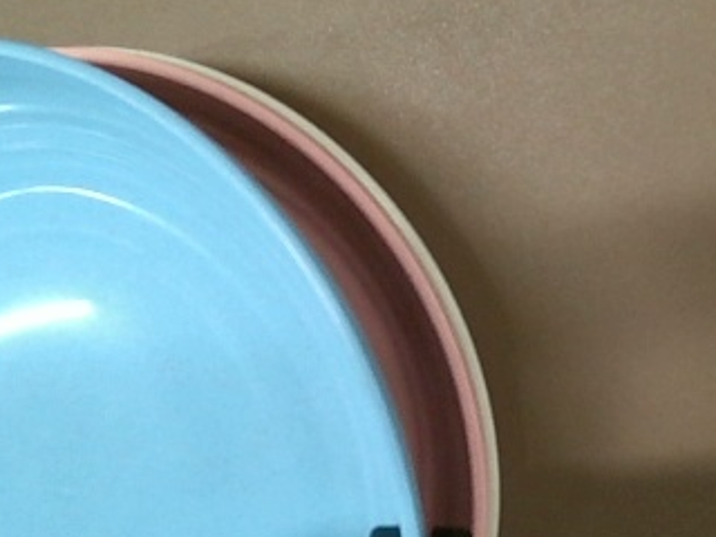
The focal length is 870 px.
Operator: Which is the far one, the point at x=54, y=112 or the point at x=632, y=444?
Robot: the point at x=632, y=444
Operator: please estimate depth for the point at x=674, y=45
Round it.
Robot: 19 cm
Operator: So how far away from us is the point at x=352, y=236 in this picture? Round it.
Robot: 19 cm
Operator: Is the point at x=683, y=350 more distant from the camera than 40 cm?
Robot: nope
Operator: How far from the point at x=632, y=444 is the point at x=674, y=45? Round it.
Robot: 9 cm
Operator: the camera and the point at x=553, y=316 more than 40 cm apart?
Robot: nope
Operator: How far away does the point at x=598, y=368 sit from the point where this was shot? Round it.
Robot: 20 cm
